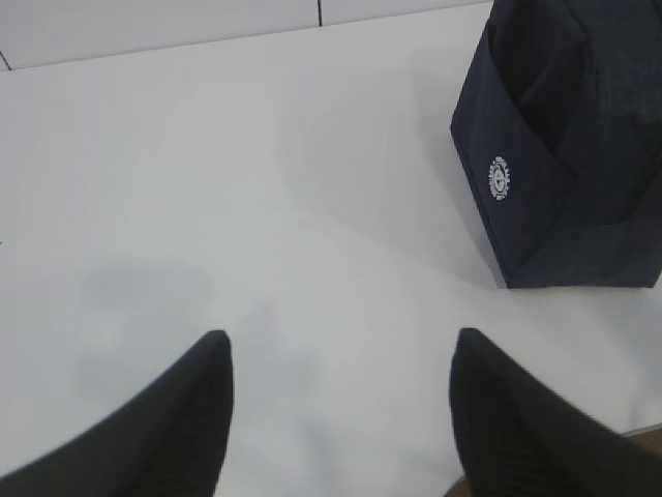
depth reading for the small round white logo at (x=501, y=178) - 405 millimeters
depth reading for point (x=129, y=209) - 484 millimeters
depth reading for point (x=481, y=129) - 434 millimeters
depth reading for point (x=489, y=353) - 105 millimeters
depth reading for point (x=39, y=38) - 619 millimeters
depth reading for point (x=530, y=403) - 86 millimeters
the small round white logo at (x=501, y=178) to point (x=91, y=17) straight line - 515 millimeters
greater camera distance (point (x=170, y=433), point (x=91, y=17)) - point (x=91, y=17)
